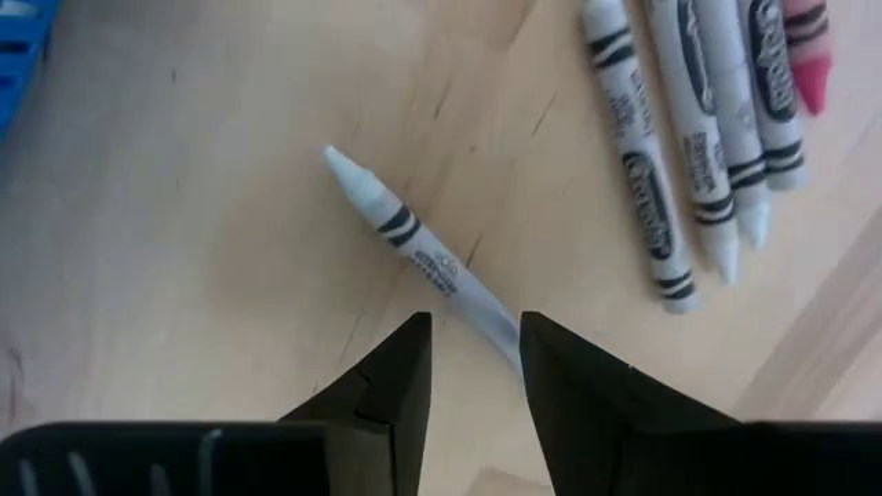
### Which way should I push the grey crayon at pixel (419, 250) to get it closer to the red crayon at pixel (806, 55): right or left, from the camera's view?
Right.

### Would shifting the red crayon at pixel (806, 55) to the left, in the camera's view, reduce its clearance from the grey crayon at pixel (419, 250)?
Yes.

